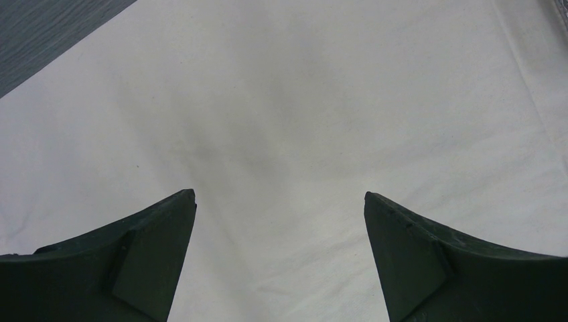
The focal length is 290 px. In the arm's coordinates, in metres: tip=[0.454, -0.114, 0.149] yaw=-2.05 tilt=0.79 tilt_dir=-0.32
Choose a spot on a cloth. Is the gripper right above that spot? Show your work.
Cloth: pixel (285, 105)
Going straight down, the gripper lands at: (301, 169)
Gap right in the image ≈ -0.015 m
Gap up in the image ≈ 0.059 m
Image right, in the arm's axes = (cos(yaw), sin(yaw)) = (cos(-2.05), sin(-2.05)) = (-0.461, -0.887)
Image up, in the arm's axes = (-sin(yaw), cos(yaw)) = (0.887, -0.461)
Move = gap right * image right + gap up * image up = -0.015 * (-0.461, -0.887) + 0.059 * (0.887, -0.461) = (0.059, -0.014) m
Goal = tip + move = (0.454, -0.114) + (0.059, -0.014) = (0.513, -0.128) m
Length of the move = sqrt(0.059^2 + (-0.014)^2) = 0.061 m
Lined up (within 0.02 m)? 0.061 >= 0.02, so no
